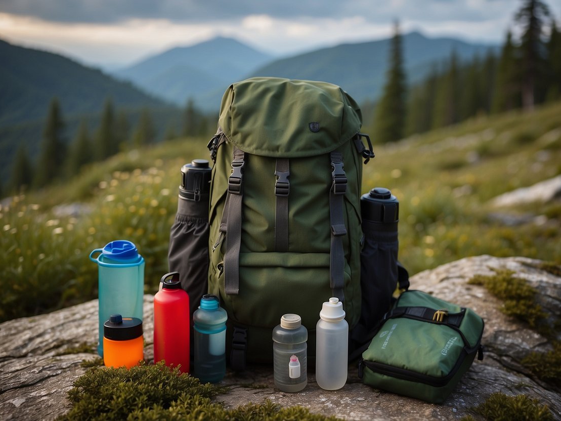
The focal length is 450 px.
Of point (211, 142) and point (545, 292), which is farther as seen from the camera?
point (545, 292)

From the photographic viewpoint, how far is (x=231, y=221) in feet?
9.59

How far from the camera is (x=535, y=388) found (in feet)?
9.88

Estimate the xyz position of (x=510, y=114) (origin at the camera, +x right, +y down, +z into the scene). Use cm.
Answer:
(1249, -520, 2416)

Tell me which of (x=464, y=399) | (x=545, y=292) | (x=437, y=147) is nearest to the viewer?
(x=464, y=399)

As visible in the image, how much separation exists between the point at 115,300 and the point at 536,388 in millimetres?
2977

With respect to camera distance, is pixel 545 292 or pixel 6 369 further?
pixel 545 292

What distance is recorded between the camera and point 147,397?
2.38 m

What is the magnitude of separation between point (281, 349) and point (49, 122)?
59.6 meters

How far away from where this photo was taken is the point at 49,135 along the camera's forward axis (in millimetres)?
55484

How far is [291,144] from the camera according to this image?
9.49 ft

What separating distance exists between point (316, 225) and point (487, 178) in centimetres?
930

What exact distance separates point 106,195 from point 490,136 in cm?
1528

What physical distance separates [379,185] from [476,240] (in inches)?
103

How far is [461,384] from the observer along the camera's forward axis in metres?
2.93

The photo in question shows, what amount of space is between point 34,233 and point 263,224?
342 centimetres

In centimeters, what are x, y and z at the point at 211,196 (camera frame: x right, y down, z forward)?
(-49, -10, 319)

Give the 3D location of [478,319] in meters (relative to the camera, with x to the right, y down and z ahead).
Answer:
(1.40, 0.77, 3.17)

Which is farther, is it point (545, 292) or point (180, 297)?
point (545, 292)

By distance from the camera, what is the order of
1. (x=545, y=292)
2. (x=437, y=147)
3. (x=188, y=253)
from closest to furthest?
1. (x=188, y=253)
2. (x=545, y=292)
3. (x=437, y=147)

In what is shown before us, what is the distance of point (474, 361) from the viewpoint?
11.0ft

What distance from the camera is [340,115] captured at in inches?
118

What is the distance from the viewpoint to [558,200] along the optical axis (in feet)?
27.7
